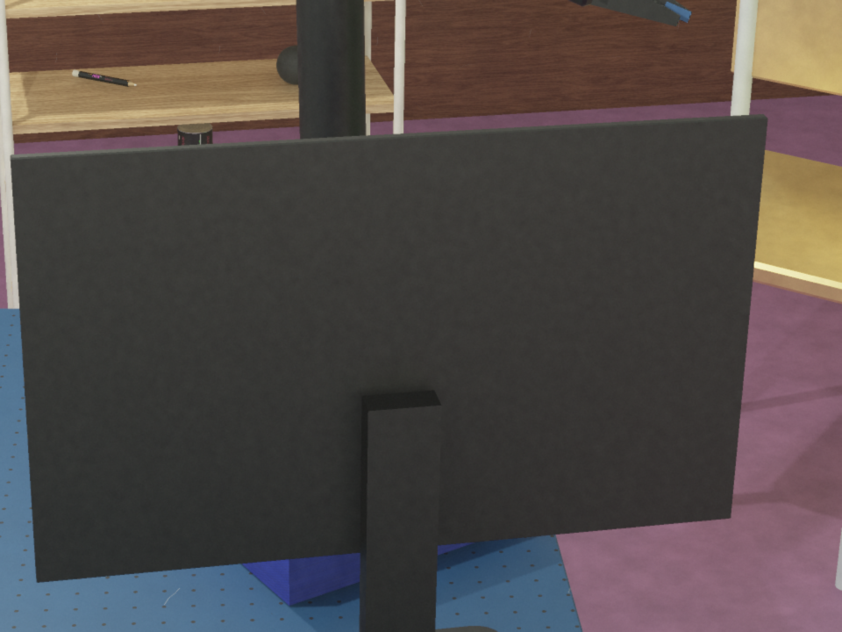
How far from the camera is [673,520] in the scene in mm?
1725

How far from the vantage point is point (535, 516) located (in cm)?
169.6

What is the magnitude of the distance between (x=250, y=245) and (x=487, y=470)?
0.881ft

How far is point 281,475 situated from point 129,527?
12.0 cm

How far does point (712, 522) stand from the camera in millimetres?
3235

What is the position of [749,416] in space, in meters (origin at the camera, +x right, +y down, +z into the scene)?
(0.533, 0.163, 3.548)

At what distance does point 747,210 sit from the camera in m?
1.623

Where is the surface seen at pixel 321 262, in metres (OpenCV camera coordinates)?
(-0.071, -0.039, 1.567)

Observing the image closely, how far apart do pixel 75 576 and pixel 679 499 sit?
1.546ft

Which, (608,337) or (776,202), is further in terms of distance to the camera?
(776,202)

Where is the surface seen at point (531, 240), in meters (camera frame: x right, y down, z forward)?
(0.080, -0.055, 1.595)

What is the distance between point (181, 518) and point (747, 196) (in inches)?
19.04

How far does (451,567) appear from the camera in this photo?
1.935m

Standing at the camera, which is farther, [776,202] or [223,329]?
[776,202]

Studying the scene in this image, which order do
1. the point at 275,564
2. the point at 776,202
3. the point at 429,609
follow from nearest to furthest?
1. the point at 429,609
2. the point at 275,564
3. the point at 776,202

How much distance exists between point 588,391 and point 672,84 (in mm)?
3327

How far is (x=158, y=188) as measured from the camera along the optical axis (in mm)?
1517

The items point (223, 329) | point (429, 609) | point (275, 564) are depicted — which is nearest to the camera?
point (223, 329)

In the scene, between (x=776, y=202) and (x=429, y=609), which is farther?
(x=776, y=202)

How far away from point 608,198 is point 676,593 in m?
1.551

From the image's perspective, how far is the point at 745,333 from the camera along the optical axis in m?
1.667

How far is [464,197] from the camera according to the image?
156.9 cm

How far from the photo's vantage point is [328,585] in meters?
1.887
